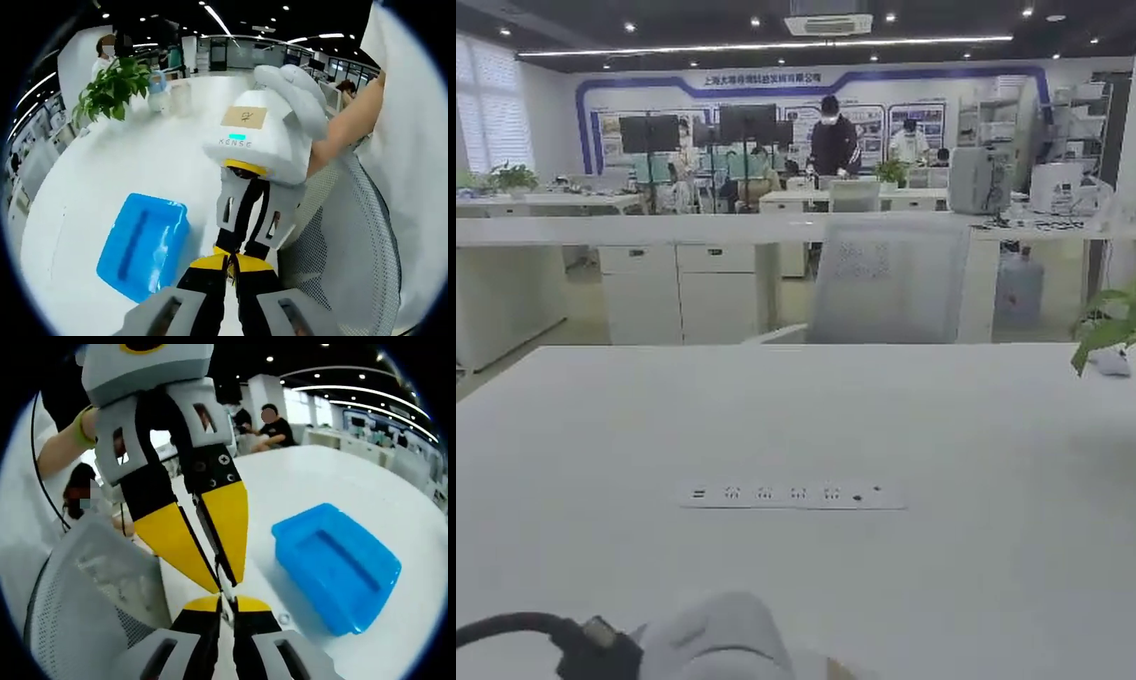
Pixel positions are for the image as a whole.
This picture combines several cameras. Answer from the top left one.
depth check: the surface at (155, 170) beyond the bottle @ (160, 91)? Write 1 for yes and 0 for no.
0
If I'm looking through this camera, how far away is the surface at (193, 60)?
The surface at (193, 60) sits about 401.3 centimeters away.
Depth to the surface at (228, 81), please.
Depth: 105.0 centimeters.
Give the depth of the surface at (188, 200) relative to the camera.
Looks like 28.7 centimeters.
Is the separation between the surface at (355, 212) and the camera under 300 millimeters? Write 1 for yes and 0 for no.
1
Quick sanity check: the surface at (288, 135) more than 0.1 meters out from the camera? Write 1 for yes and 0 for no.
0
